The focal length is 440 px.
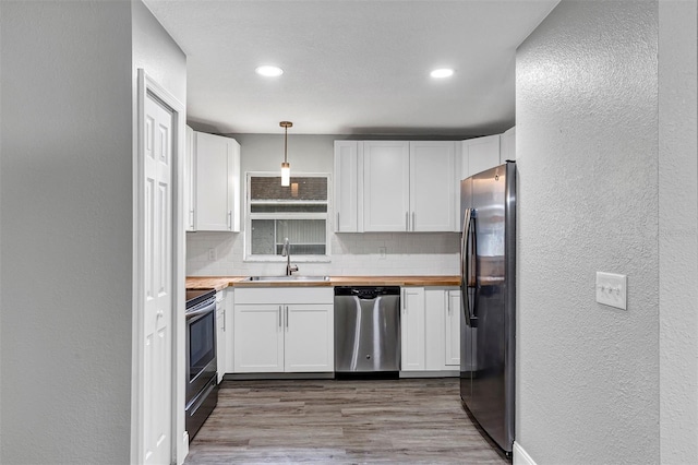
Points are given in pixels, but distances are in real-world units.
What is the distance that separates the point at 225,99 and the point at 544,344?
9.12ft

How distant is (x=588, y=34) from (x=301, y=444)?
2.66 metres

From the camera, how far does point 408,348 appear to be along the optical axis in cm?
402

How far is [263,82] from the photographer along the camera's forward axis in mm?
2998

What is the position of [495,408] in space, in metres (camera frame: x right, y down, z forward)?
(0.89, 1.07, 2.64)

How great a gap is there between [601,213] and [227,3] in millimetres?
1835

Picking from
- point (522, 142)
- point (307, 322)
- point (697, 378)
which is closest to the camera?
point (697, 378)

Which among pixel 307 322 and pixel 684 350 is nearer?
pixel 684 350

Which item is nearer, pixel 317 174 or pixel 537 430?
pixel 537 430

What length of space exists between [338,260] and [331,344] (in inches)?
38.6

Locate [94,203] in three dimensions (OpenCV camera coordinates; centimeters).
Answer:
(-109, -12, 186)

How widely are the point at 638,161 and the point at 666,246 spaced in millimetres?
299

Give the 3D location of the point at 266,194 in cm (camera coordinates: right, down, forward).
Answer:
(-87, -40, 462)

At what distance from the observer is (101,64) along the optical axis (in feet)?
6.14

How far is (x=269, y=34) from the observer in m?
2.30

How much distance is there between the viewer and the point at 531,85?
88.7 inches

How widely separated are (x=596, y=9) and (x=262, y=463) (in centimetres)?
275

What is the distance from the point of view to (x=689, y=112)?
1271 mm

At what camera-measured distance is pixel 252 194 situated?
462cm

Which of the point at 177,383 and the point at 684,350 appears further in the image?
the point at 177,383

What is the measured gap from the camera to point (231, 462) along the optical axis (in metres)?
2.53

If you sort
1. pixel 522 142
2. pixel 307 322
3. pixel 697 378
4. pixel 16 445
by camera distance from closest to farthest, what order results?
pixel 697 378
pixel 16 445
pixel 522 142
pixel 307 322

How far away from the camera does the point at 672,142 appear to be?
1.31 m
